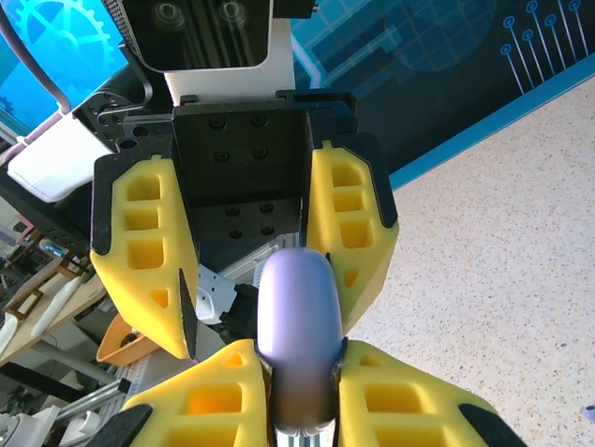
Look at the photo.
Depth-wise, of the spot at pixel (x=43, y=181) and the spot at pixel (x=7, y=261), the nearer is the spot at pixel (x=43, y=181).
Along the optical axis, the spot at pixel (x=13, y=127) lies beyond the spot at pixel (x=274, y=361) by 63 cm.
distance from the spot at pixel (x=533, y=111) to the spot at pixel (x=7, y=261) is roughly 483 cm
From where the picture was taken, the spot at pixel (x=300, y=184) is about 16 cm away.
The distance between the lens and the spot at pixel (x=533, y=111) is 64 cm.
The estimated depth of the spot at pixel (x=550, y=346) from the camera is 38 cm.
